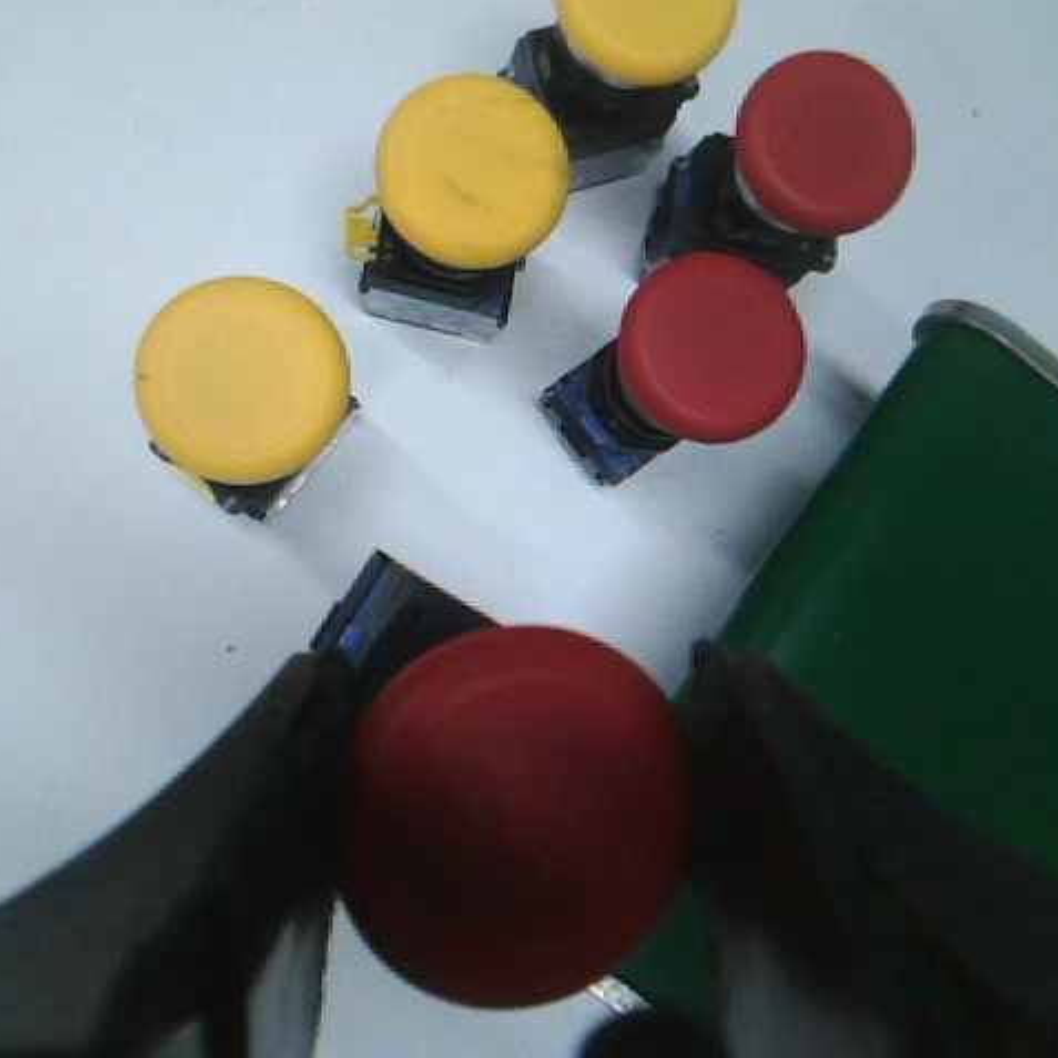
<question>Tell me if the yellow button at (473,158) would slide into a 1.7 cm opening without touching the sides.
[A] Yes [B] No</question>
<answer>B</answer>
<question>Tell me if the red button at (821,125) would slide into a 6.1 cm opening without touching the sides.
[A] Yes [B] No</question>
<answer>A</answer>
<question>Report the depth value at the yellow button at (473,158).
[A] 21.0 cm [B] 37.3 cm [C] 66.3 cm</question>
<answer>A</answer>
